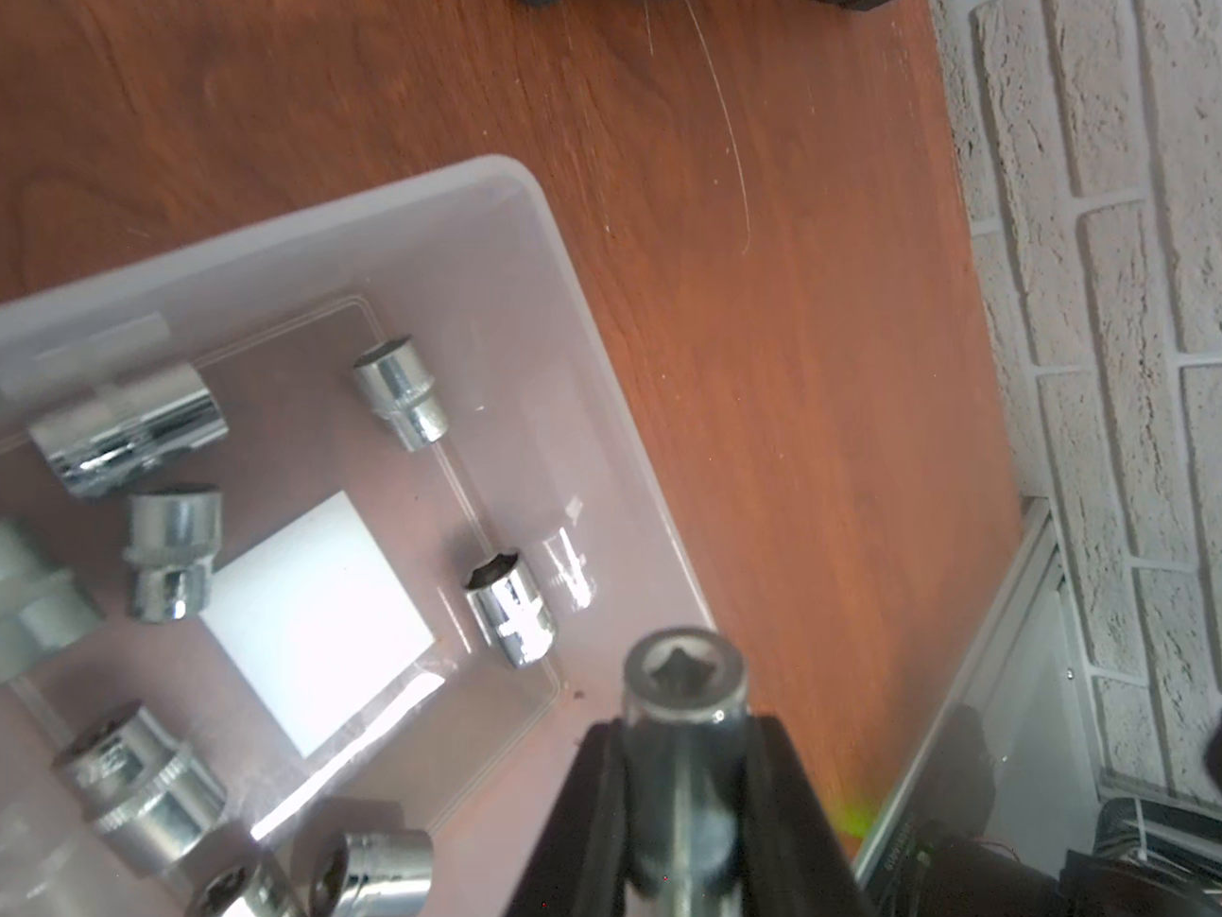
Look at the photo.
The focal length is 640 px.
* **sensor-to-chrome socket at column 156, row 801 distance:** 12 cm
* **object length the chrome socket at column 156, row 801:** 3 cm
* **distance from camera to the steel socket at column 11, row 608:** 11 cm
